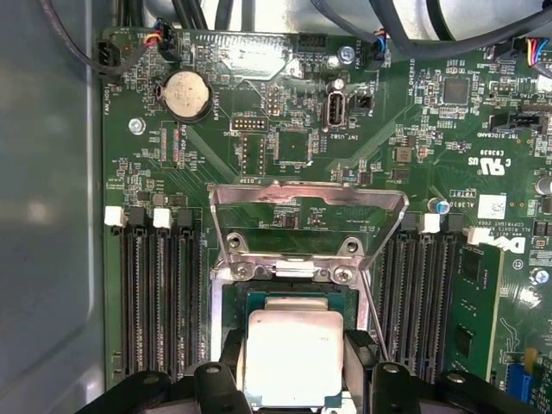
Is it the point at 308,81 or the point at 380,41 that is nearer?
the point at 380,41

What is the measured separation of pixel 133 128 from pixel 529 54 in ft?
0.574

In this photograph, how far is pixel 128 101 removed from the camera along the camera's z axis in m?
0.158

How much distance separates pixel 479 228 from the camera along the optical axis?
0.145m

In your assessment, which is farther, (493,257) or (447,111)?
(447,111)

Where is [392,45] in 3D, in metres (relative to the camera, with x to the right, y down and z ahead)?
(0.054, -0.077, 0.157)

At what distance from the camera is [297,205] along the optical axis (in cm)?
16.4

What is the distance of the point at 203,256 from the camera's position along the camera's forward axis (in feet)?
0.541

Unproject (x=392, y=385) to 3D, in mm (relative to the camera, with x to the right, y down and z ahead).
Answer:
(35, 51, 99)

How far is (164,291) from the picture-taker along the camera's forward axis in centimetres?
16.5

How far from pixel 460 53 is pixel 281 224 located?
0.365 feet

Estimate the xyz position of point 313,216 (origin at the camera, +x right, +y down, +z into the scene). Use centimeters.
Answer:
(1.9, 0.2, 16.4)

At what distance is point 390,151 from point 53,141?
0.470ft

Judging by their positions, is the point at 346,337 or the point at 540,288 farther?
the point at 540,288

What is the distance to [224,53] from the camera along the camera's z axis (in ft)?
0.514

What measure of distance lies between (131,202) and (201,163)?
0.039 meters

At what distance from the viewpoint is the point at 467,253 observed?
15.3 cm

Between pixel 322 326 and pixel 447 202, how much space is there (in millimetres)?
84

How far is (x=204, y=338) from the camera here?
16.8 centimetres

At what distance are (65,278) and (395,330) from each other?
153 mm

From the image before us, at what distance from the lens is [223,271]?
164 millimetres
